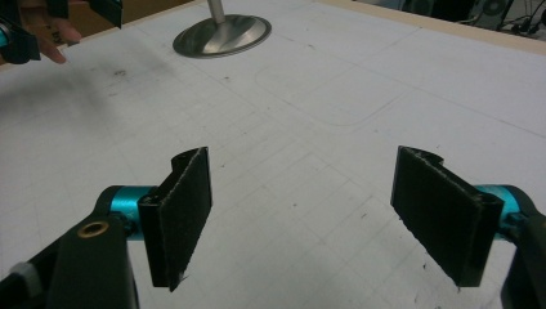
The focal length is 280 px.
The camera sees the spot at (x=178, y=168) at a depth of 9 centimeters.
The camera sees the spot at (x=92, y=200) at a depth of 21 centimeters.
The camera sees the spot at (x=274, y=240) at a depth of 17 centimeters.
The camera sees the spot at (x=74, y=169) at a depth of 24 centimeters.
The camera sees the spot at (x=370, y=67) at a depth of 30 centimeters.
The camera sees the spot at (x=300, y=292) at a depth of 15 centimeters.
